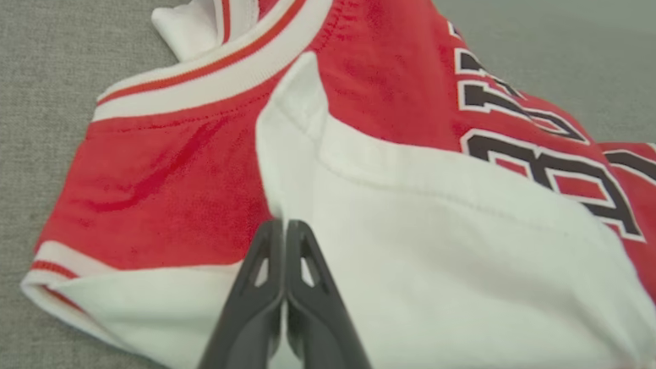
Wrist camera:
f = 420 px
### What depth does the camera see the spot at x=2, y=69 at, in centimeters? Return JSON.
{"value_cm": 14}

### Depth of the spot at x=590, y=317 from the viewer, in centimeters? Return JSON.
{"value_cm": 12}

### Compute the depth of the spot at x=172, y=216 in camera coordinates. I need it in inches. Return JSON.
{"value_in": 5}

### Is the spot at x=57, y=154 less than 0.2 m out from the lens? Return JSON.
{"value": true}

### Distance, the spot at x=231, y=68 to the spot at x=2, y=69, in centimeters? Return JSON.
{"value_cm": 9}

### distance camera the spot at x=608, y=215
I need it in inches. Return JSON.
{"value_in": 6}

